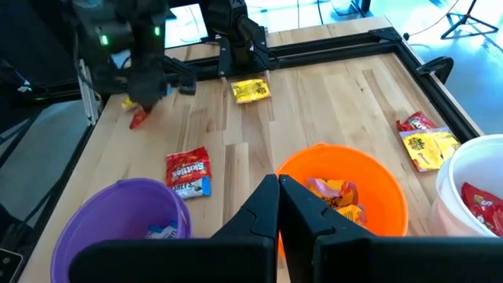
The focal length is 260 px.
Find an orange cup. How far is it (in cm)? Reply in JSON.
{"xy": [327, 161], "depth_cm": 33.3}
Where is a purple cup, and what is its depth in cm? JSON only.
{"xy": [137, 203], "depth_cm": 35.5}
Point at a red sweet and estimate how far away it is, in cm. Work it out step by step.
Position in the image: (187, 163)
Opposite edges: (167, 171), (209, 161)
Apparent size = sqrt((209 - 167)^2 + (171 - 161)^2) = 43 px
Actual size: about 8.0 cm
Distance from the camera = focal length * actual size / apparent size = 260 * 8.0 / 43 = 48.4 cm
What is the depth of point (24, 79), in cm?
66.8
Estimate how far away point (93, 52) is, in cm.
35.9
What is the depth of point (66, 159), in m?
0.536
